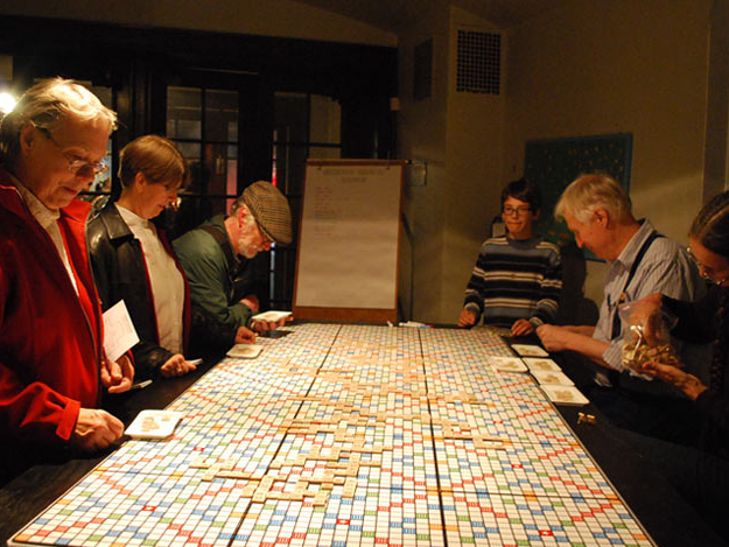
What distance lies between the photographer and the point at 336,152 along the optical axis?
5126mm

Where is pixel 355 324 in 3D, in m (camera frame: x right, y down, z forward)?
(-0.05, 0.27, 3.11)

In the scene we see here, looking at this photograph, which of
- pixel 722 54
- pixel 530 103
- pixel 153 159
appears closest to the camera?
pixel 153 159

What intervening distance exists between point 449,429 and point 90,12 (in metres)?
4.29

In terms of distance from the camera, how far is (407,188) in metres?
4.93

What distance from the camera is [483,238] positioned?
4.61m

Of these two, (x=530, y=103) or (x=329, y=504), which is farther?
(x=530, y=103)

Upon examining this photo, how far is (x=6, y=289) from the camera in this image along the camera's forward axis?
1331 mm

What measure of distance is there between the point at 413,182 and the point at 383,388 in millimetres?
3097

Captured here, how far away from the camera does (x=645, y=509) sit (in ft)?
4.01

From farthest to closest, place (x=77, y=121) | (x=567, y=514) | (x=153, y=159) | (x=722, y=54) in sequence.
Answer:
(x=722, y=54) → (x=153, y=159) → (x=77, y=121) → (x=567, y=514)

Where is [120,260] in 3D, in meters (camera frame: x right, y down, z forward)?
(-0.88, -0.05, 2.13)

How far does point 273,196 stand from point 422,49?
227cm

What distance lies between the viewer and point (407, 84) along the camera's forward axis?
16.0 ft

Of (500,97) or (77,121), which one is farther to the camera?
(500,97)

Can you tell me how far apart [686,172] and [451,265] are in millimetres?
1836

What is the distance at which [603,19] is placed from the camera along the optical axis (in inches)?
141

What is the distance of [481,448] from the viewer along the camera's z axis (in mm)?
1502

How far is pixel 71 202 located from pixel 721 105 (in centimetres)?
284

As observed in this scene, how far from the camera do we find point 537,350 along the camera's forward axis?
2551 mm

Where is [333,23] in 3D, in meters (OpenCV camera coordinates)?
(-0.26, -2.02, 4.82)

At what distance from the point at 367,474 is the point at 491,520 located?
31 centimetres

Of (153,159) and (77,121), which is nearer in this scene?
(77,121)
